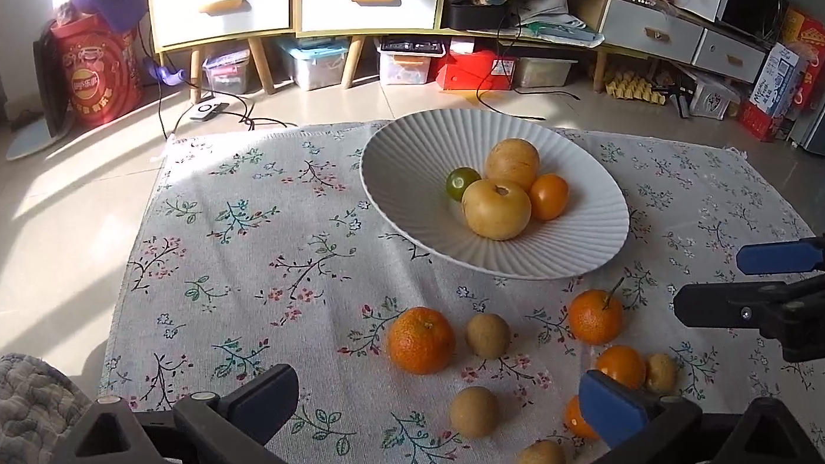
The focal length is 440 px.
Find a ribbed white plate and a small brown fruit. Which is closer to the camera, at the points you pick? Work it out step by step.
Ribbed white plate: pixel (406, 197), depth ≈ 31.2 cm
Small brown fruit: pixel (474, 410), depth ≈ 21.0 cm
Compare the depths: 21.0 < 31.2
Closer: small brown fruit
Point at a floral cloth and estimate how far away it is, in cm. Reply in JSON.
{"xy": [247, 244], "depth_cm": 28.7}
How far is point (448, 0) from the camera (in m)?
1.008
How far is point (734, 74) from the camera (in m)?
1.373
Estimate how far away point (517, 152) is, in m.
0.324
